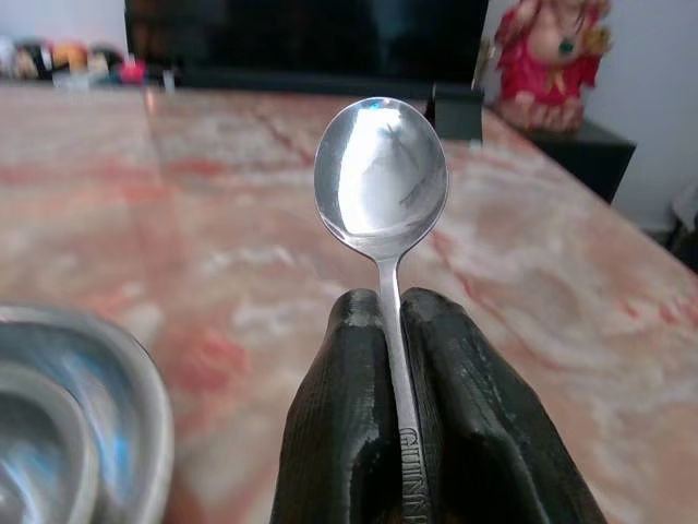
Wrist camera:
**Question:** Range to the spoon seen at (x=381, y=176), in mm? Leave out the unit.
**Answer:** 129

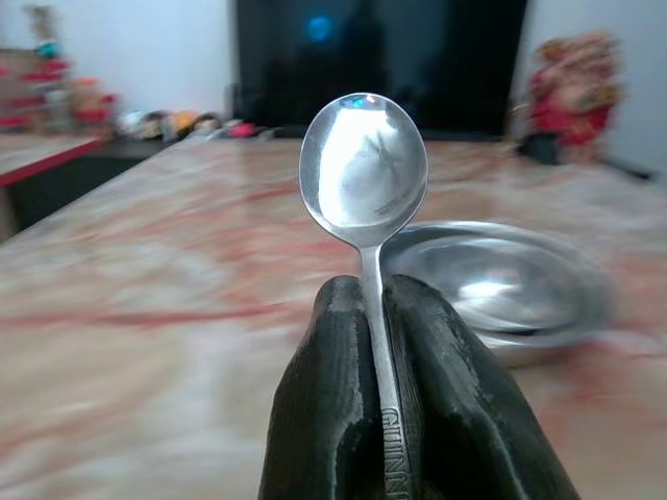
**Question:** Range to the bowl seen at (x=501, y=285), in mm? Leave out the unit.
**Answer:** 320

